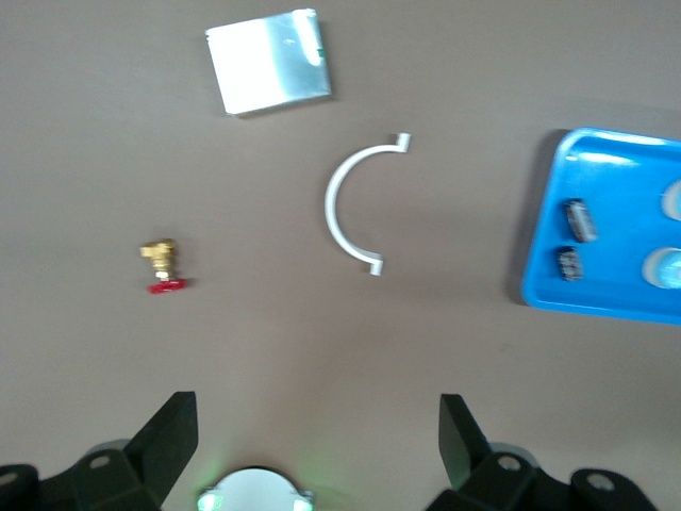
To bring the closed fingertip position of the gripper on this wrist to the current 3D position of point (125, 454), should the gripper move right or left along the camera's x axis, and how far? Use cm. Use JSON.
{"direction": "left", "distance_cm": 5.0}

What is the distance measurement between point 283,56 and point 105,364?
0.528 meters

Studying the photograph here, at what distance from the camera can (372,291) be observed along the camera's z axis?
2.063 ft

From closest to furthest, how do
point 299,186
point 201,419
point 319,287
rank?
1. point 299,186
2. point 319,287
3. point 201,419

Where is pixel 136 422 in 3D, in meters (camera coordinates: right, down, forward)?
(-0.340, 0.266, 0.671)

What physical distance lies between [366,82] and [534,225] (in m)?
0.321

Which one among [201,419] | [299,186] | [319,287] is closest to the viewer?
[299,186]

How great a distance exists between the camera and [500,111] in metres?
0.568

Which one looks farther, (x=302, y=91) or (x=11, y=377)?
(x=11, y=377)

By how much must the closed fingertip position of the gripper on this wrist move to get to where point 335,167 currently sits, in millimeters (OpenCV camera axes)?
(-1, -191, 413)

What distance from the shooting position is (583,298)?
63.4 centimetres

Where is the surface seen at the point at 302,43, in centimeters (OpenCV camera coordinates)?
(-5.0, -26.4, 49.8)

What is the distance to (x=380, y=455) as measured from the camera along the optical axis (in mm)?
710

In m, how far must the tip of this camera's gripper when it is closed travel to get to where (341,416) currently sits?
0.557

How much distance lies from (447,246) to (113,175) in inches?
19.12

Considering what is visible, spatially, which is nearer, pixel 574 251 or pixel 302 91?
pixel 302 91

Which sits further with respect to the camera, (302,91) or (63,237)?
(63,237)

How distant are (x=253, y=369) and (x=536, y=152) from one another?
53.6cm

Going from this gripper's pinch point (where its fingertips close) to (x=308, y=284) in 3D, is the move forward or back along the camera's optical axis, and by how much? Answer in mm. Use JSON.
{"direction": "forward", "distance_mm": 457}

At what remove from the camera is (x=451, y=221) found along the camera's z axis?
606 mm

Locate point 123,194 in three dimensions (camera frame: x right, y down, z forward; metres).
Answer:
(-0.308, -0.092, 0.574)

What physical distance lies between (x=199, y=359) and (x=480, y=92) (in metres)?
0.571

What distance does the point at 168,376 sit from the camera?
65.1cm

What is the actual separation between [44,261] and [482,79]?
2.202 feet

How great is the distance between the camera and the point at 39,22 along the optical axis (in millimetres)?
514

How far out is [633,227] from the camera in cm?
62.0

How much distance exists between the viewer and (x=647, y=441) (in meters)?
0.729
